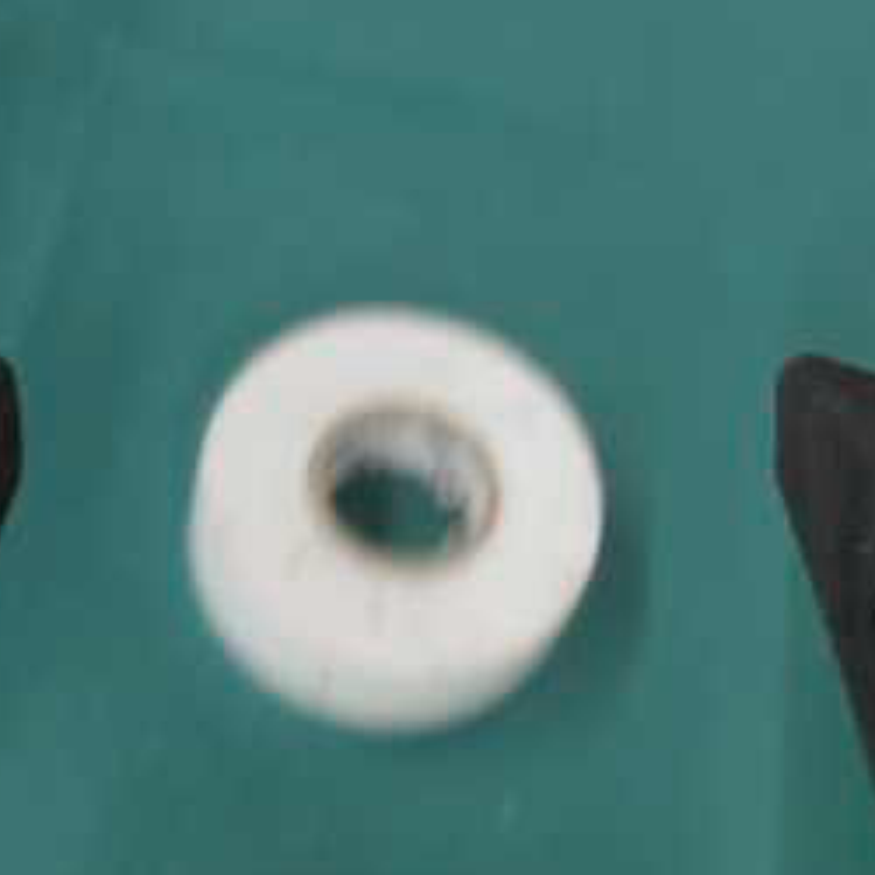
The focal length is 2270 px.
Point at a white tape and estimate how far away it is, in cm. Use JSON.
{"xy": [383, 642], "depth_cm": 39.0}
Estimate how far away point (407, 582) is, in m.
0.397
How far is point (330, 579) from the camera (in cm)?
39.5
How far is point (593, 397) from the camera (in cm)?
44.9
